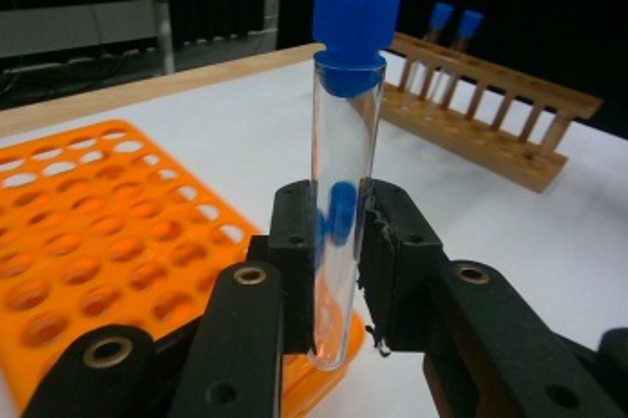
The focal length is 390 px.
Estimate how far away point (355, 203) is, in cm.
8.1
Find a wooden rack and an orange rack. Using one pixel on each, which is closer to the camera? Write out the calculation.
Wooden rack: at (527, 161), depth ≈ 38.0 cm
Orange rack: at (93, 237), depth ≈ 20.1 cm
Comparison: 20.1 < 38.0
Closer to the camera: orange rack
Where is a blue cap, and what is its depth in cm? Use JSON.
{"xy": [471, 19], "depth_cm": 36.0}
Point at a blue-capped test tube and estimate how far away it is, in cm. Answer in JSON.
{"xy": [355, 6], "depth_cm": 6.0}
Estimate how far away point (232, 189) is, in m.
0.32
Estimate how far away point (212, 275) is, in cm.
19.1
